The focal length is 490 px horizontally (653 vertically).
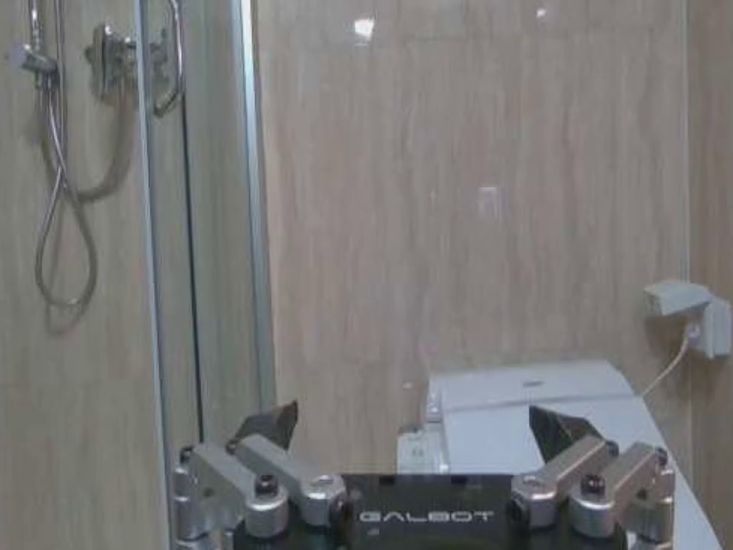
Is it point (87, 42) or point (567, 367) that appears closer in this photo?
point (567, 367)

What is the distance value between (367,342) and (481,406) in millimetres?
374

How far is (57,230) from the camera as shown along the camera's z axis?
4.172 ft

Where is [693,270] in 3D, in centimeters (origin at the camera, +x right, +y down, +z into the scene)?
(81.5, -0.8, 115.5)

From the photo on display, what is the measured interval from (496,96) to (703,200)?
0.530 m

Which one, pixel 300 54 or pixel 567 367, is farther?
pixel 300 54

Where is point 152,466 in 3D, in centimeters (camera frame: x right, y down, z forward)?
(-53.3, 36.0, 125.0)

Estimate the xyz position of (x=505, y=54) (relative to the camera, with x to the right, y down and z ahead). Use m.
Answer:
(0.348, -0.411, 1.185)

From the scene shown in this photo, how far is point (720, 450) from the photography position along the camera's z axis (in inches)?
43.16

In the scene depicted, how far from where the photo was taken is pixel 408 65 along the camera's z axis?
1205 mm

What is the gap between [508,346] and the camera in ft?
3.971

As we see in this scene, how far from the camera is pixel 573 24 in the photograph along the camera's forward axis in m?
1.178

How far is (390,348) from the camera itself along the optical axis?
48.20 inches

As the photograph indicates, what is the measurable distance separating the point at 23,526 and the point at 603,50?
1712 millimetres

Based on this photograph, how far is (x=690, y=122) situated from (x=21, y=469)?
179.8 cm

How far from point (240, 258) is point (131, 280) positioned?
0.342 metres

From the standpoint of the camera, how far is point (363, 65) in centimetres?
121.7

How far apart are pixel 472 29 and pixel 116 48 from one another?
0.863 metres

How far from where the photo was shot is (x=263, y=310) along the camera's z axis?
1212 millimetres

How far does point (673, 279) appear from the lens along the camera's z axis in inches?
46.26
